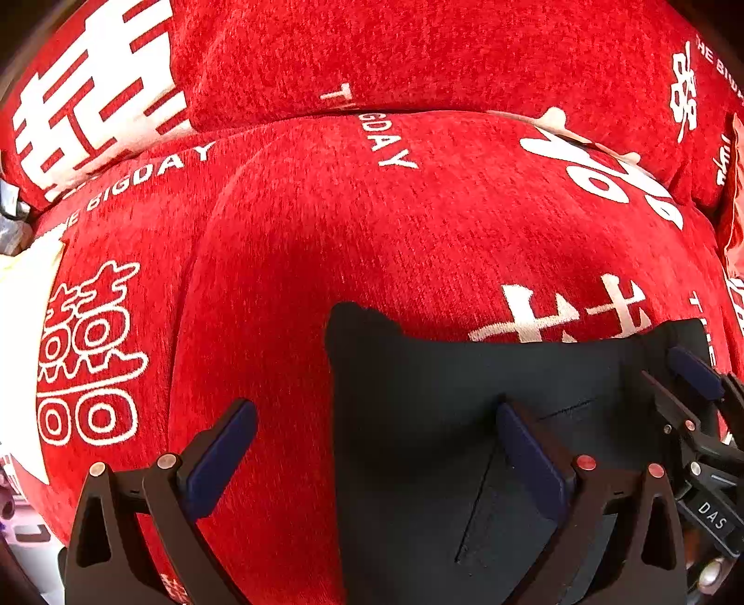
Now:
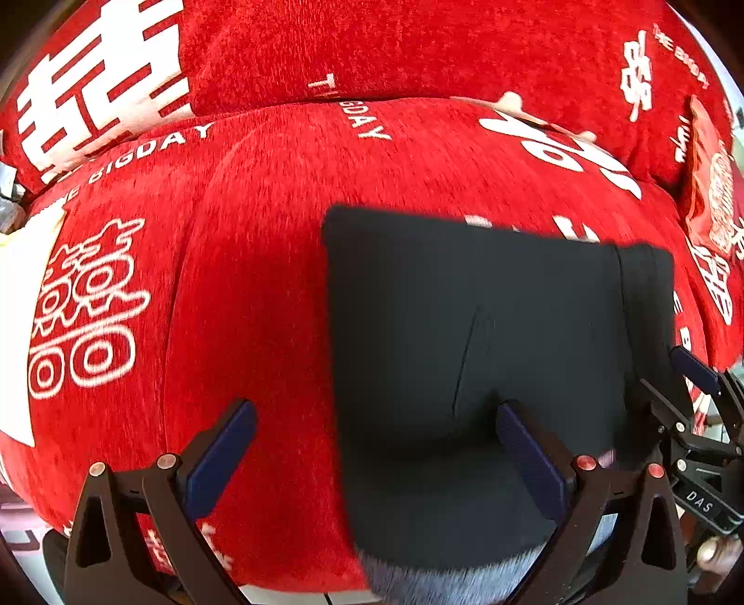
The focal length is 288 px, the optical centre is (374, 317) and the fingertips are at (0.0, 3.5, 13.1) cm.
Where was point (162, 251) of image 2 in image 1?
[158, 304]
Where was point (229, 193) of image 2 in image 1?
[228, 236]
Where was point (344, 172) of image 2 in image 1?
[359, 219]
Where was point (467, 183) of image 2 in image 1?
[508, 232]
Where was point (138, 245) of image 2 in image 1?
[134, 295]
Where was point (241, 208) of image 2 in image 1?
[238, 261]
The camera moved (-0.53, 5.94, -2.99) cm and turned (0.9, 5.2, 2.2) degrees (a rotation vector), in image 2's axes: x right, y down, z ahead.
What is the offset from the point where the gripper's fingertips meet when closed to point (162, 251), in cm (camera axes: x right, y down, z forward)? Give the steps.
Match in image 1: (158, 304)
Lens distortion: too large to triangulate
Depth ≈ 20.6 cm
Right of the camera ≈ -19.4 cm
Down from the camera ≈ -6.1 cm
From the fingertips = (right, down, depth) - fingertips = (-19.4, -6.1, 20.6) - (0.0, 3.5, 13.1) = (-19.4, -9.6, 7.5) cm
Between the fingers? no
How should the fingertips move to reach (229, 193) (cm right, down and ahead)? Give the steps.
Match in image 1: (228, 236)
Lens distortion: too large to triangulate
Depth ≈ 22.8 cm
Right of the camera ≈ -13.7 cm
Down from the camera ≈ -11.7 cm
From the fingertips = (right, down, depth) - fingertips = (-13.7, -11.7, 22.8) - (0.0, 3.5, 13.1) = (-13.7, -15.2, 9.7) cm
Between the fingers? no
